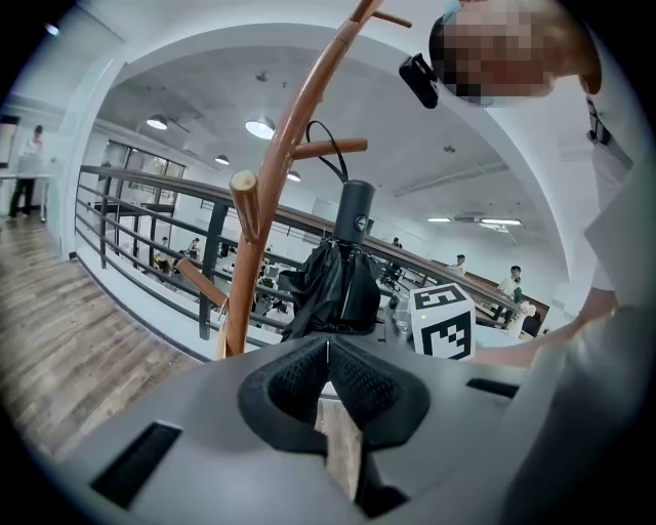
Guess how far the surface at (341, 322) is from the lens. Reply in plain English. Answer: The camera is 16 centimeters from the surface at (341, 322).
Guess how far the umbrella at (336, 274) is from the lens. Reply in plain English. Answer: The camera is 14 centimeters from the umbrella at (336, 274).
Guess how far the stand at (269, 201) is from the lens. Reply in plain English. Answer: The camera is 15 centimeters from the stand at (269, 201).
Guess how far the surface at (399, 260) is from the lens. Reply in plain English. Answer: The camera is 76 centimeters from the surface at (399, 260).
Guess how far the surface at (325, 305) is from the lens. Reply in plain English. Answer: The camera is 15 centimeters from the surface at (325, 305).
